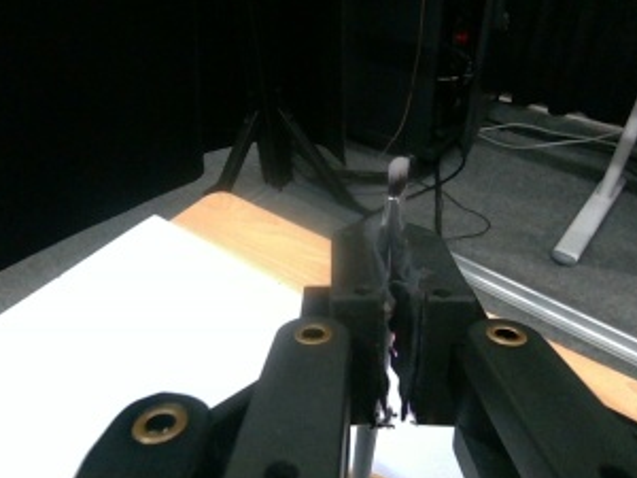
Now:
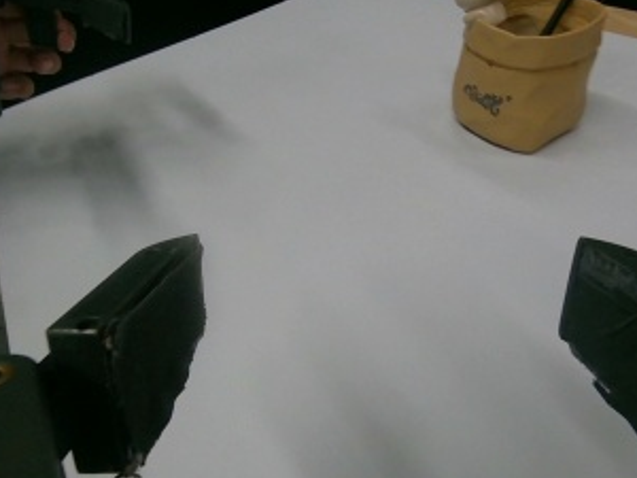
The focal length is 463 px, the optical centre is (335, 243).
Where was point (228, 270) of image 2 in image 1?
out of view
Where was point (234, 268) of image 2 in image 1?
out of view
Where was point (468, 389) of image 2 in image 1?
out of view
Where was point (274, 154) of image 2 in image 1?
out of view
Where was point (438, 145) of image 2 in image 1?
out of view
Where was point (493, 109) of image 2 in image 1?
out of view
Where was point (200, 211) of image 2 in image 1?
out of view
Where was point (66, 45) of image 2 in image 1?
out of view
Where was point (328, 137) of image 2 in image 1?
out of view
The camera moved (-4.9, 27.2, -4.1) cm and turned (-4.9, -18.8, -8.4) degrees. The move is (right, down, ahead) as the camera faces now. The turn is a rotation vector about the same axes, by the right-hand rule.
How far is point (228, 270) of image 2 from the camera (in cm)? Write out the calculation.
Match in image 1: out of view, so can't triangulate
Depth by eye ≈ 26.6 cm
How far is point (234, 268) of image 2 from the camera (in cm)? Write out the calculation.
Match in image 1: out of view, so can't triangulate
Depth by eye ≈ 26.7 cm
